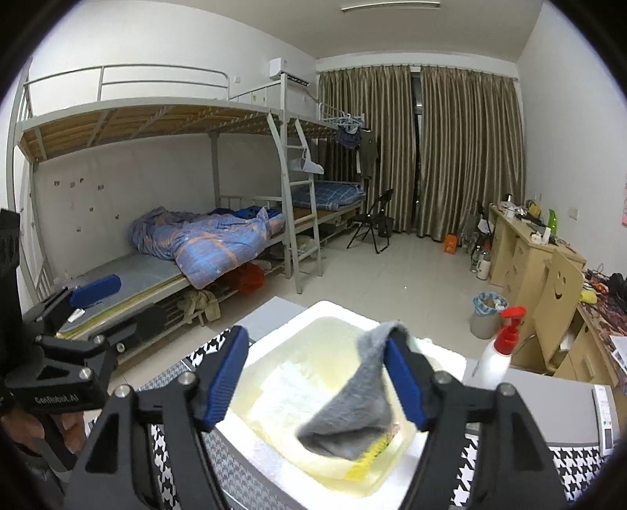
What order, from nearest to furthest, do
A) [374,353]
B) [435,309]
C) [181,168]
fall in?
1. [374,353]
2. [435,309]
3. [181,168]

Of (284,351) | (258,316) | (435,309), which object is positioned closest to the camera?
(284,351)

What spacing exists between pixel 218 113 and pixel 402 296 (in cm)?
206.2

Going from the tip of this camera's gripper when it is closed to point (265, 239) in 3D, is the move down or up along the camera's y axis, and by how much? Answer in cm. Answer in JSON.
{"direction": "up", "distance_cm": 22.1}

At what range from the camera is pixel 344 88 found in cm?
310.3

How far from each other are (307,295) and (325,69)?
379.2cm

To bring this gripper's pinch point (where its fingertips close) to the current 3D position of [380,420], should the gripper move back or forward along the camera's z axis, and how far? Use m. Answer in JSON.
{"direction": "back", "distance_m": 0.020}

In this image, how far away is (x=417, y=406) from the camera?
0.067 metres

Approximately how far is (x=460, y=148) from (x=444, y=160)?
13.12 inches

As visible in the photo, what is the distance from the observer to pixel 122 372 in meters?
1.032

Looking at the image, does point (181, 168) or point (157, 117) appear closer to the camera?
point (157, 117)

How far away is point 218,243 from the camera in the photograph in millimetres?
1314

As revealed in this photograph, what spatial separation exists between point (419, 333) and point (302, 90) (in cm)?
374.0

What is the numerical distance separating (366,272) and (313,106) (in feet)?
9.840

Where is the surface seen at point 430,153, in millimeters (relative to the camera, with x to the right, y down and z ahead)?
(1674, -1633, 2893)

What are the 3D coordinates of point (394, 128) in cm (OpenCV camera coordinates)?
(120.2, -207.2, 301.1)

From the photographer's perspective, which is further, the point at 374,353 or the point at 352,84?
the point at 352,84

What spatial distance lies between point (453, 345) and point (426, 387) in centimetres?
164.4

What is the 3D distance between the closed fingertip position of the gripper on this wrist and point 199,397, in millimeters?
75

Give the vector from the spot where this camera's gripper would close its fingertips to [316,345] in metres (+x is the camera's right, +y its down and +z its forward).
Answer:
(0.001, 0.048, 0.124)

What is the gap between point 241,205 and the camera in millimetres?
2431

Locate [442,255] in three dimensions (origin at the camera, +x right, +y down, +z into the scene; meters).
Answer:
(1.629, -0.150, 2.742)

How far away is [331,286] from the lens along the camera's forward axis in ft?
6.962

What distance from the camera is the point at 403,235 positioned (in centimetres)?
344.5

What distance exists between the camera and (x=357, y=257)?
8.841ft

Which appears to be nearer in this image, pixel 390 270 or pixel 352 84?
pixel 390 270

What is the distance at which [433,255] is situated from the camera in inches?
108.12
